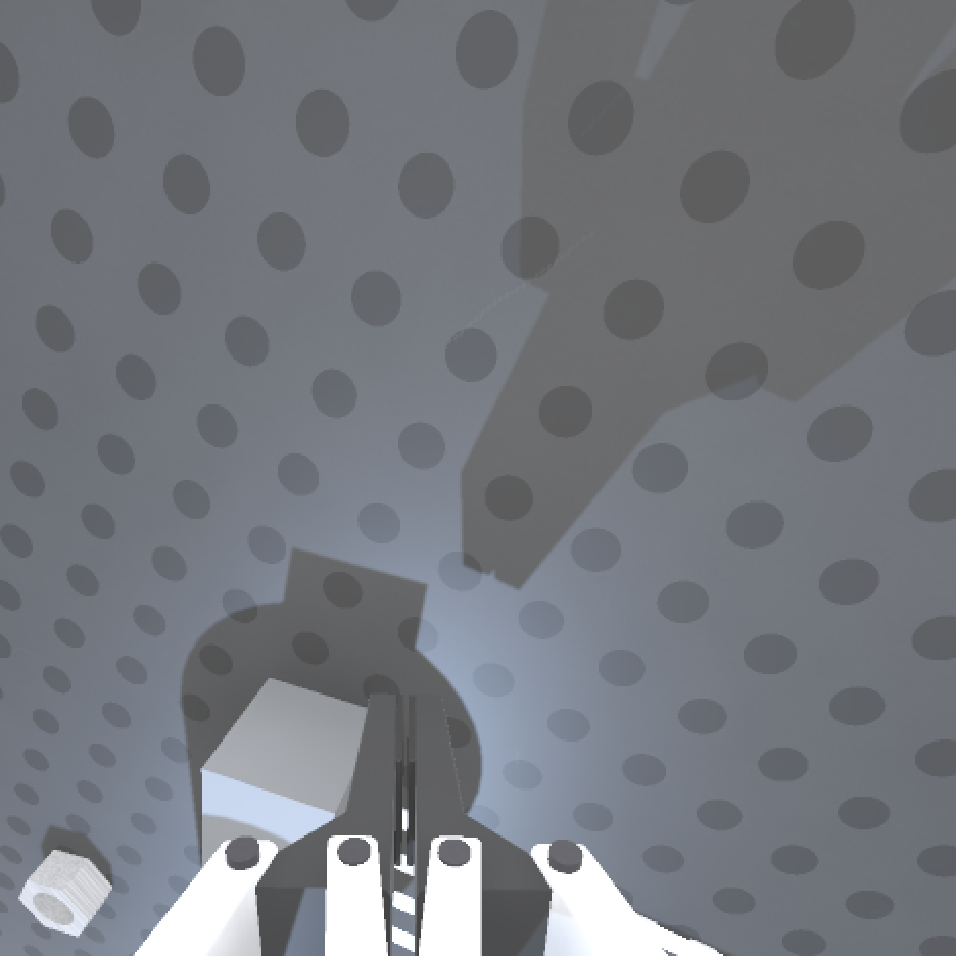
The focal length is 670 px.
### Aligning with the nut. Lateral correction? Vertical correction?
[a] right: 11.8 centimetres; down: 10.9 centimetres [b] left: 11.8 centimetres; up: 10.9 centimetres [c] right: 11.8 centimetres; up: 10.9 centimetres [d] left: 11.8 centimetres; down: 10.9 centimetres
[d]

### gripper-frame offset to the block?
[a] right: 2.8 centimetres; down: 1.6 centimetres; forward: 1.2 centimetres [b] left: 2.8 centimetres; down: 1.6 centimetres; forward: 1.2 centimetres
[b]

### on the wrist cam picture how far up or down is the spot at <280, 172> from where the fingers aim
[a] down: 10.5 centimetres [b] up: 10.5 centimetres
[b]

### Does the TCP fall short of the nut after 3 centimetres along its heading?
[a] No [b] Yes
[b]

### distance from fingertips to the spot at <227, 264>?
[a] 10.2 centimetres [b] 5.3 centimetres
[a]

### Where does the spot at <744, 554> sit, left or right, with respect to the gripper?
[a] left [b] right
[b]

